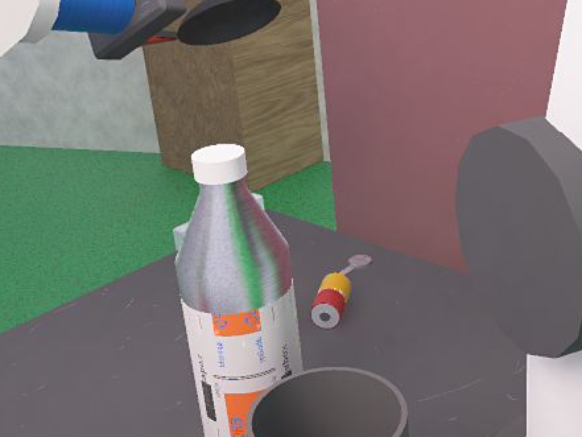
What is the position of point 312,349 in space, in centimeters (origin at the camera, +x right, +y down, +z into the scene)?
(1.7, 10.4, 65.2)

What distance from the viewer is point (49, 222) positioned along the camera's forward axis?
2.76 m

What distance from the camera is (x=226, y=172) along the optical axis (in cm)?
45.3

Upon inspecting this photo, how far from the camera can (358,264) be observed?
76.6 cm

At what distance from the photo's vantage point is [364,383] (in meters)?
0.45

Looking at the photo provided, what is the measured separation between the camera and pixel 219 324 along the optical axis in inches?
18.55

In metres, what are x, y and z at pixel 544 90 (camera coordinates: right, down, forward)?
(0.235, -0.119, 0.742)

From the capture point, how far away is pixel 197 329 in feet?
1.58

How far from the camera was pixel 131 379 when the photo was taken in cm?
64.3

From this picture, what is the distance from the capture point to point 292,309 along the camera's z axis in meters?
0.49

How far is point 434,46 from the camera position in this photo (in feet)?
2.67
